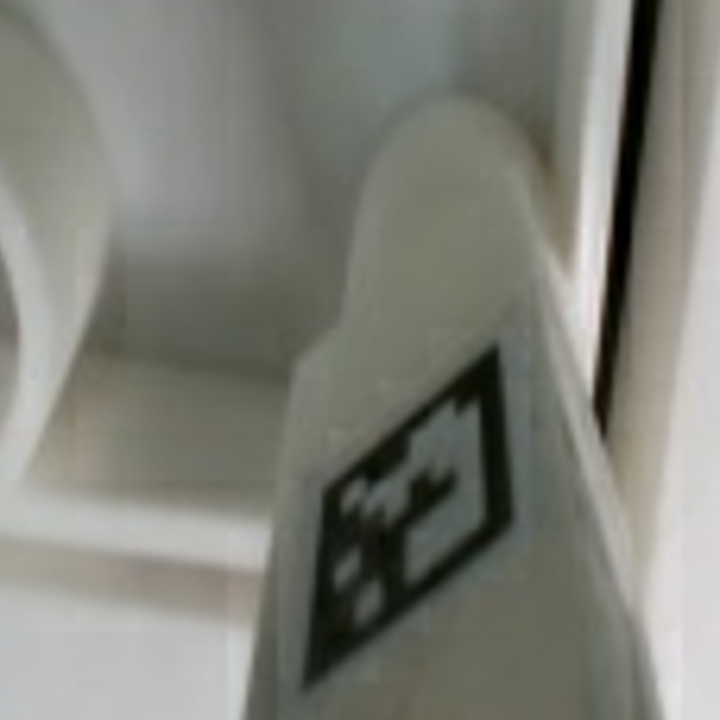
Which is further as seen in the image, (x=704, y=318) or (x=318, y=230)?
(x=318, y=230)

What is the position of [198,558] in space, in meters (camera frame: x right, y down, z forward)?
(-0.022, 0.015, 0.139)

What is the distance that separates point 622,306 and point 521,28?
0.099ft

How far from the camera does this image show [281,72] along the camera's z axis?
14.6 centimetres

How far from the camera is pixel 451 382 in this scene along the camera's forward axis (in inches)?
3.91

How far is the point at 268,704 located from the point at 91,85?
8.0 cm

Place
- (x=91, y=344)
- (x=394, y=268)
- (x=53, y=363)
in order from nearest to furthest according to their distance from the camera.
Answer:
1. (x=394, y=268)
2. (x=53, y=363)
3. (x=91, y=344)

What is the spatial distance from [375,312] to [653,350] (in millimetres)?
48

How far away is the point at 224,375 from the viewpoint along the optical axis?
0.509ft

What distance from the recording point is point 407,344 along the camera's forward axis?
0.098m

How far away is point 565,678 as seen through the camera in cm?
6.8

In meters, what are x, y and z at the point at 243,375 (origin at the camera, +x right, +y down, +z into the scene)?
(-0.018, 0.001, 0.156)

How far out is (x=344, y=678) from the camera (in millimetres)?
82

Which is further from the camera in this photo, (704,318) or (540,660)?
(704,318)

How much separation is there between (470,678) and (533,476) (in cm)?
1.4

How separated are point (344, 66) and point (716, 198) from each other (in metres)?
0.055

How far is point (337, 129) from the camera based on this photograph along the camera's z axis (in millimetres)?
148

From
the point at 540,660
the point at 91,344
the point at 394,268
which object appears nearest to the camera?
the point at 540,660

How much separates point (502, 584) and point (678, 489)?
2.29 inches

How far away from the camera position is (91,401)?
15.0 cm

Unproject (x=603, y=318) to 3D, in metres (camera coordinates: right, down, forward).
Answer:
(0.038, -0.004, 0.154)

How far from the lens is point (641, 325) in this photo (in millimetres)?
140
